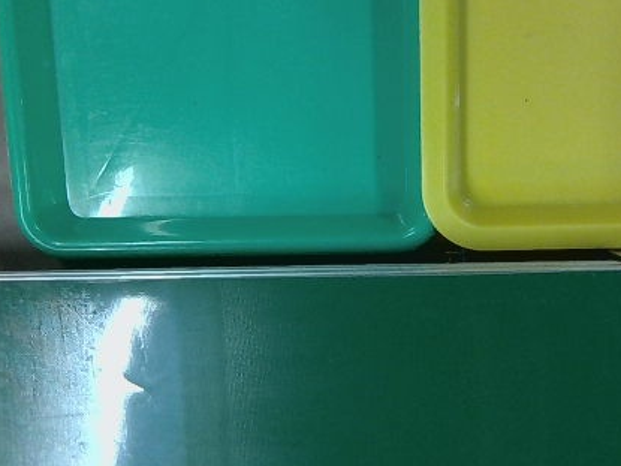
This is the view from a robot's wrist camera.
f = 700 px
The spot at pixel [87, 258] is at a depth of 43.1 cm.
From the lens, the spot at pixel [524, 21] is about 40.3 cm away.
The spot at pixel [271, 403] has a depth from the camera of 38.3 cm.
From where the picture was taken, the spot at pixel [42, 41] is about 43.0 cm away.
